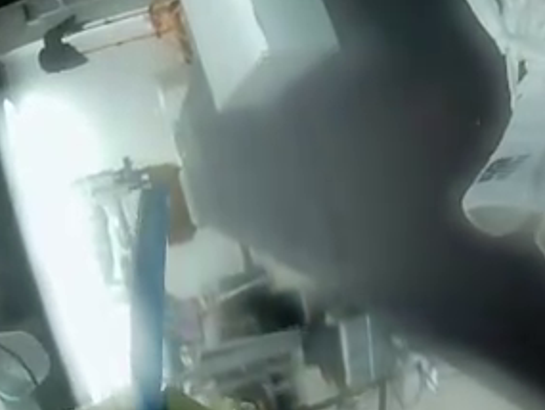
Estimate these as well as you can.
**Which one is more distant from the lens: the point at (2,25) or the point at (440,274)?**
point at (2,25)

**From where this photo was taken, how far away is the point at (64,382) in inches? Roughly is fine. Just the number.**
154

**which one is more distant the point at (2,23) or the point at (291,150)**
point at (2,23)

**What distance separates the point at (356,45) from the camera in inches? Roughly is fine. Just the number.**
18

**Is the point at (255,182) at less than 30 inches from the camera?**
No

